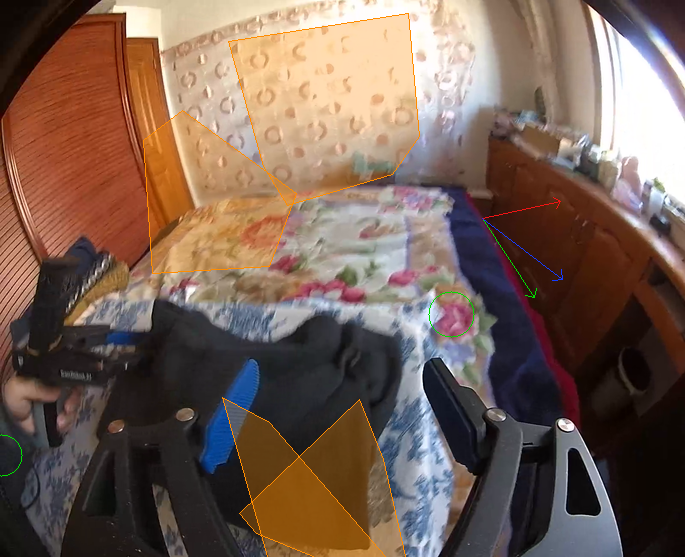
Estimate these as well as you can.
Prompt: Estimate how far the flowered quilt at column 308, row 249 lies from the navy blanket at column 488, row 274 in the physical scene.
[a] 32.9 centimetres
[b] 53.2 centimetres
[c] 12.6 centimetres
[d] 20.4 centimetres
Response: [b] 53.2 centimetres

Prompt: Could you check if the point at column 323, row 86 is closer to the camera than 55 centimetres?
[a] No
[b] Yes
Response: [a] No

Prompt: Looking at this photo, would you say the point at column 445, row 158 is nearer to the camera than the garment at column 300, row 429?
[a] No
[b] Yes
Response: [a] No

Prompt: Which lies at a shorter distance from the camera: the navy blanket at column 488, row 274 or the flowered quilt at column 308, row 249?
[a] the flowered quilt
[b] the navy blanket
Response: [b] the navy blanket

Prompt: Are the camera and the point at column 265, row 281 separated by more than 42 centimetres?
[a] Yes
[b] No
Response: [a] Yes

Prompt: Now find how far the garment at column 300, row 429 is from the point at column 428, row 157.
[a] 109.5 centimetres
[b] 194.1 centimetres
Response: [b] 194.1 centimetres

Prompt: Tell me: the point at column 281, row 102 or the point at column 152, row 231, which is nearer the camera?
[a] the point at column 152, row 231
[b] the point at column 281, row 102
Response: [a] the point at column 152, row 231

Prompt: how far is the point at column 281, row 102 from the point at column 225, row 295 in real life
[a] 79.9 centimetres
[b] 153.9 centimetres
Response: [b] 153.9 centimetres

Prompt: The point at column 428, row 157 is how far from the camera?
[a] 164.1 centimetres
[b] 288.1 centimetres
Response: [a] 164.1 centimetres

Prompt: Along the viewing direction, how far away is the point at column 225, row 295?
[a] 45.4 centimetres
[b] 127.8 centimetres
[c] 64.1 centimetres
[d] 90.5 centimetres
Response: [c] 64.1 centimetres

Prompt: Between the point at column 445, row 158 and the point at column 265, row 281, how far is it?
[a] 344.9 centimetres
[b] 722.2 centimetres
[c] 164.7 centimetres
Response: [c] 164.7 centimetres

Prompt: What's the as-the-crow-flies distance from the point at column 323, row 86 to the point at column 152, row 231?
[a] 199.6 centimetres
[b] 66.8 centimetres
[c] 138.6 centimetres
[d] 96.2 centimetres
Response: [c] 138.6 centimetres

